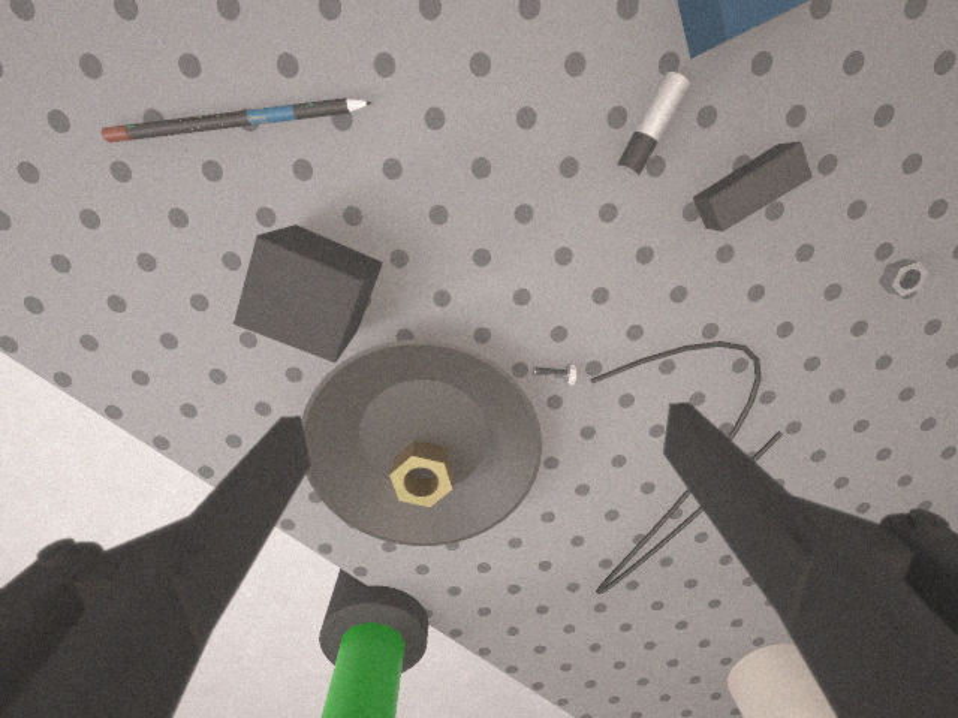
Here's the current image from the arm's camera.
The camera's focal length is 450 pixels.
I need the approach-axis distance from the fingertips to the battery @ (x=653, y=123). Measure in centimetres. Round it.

17 centimetres

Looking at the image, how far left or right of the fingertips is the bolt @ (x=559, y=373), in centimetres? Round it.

5 centimetres to the right

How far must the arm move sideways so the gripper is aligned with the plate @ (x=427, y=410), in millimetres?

36 millimetres to the left

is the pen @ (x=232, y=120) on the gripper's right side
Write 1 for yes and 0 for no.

0

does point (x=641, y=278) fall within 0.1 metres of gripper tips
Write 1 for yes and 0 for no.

0

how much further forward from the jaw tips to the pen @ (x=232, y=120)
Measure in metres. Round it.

0.17 metres

